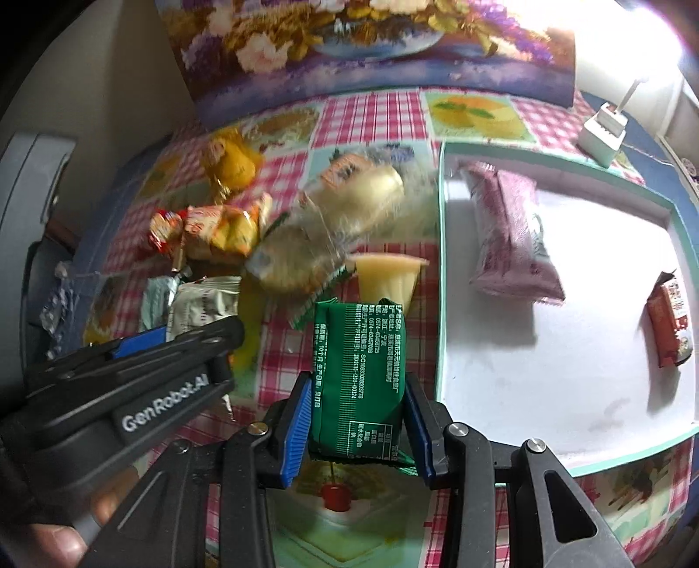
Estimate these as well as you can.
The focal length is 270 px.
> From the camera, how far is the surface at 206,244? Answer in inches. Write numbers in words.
Seven inches.
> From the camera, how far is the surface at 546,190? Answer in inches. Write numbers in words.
Seven inches.
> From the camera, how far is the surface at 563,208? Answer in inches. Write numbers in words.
Six inches.
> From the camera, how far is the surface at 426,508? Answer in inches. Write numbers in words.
Five inches.
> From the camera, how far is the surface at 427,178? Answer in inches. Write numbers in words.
Eight inches.
